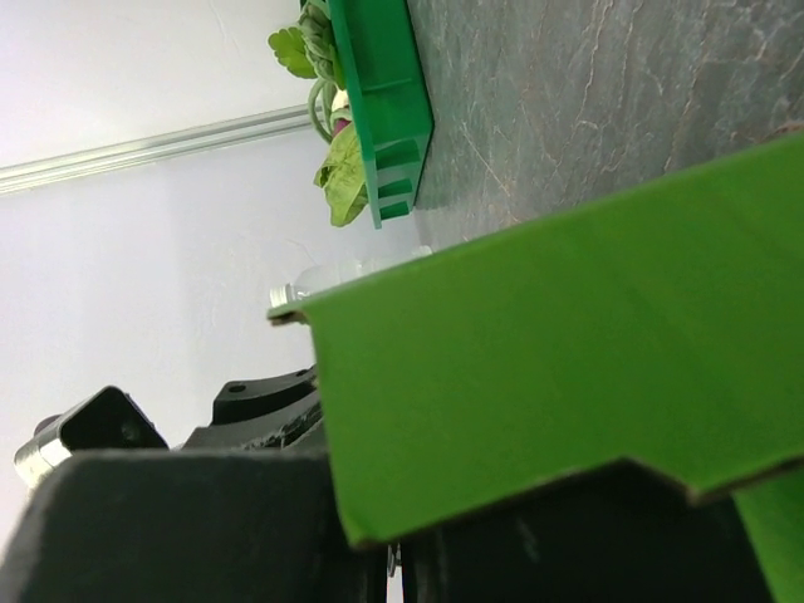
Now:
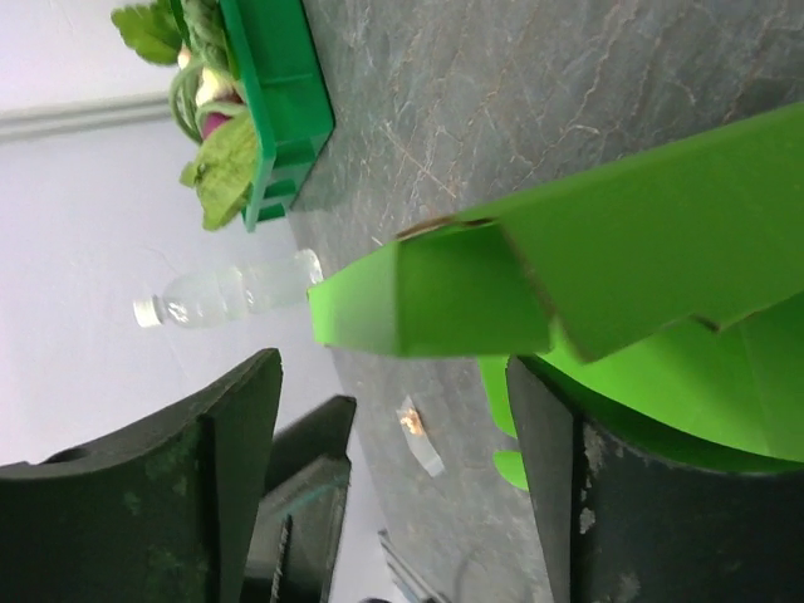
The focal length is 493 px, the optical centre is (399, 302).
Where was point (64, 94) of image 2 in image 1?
[234, 109]
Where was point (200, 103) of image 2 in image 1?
[333, 111]
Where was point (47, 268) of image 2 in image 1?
[214, 256]
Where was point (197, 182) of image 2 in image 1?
[323, 183]
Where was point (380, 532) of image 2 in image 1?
hidden
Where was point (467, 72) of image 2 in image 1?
[508, 70]
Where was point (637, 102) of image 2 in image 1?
[621, 94]
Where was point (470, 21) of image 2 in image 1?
[506, 19]
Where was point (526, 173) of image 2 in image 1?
[552, 172]
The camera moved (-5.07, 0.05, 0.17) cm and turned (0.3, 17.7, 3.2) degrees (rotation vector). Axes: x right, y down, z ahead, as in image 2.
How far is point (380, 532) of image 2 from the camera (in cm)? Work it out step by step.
In image 1: hidden, so can't triangulate
Depth by eye ≈ 74.2 cm
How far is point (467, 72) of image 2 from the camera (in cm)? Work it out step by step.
In image 1: (508, 70)
Lens distortion: small
With the camera's turn undone = (508, 70) rotated by (-0.3, -17.7, -3.2) degrees = (341, 75)
Disparity in x = 341 - 467 = -126 px
Pixels from centre = 341 - 399 = -58 px
Depth = (focal length × move right - pixels from centre × move ahead) / disparity = (493 × (-5.07) - (-58) × 0.17) / (-126) = (-2499.51 - (-9.86)) / (-126) = -2489.65 / (-126) = 19.8 cm
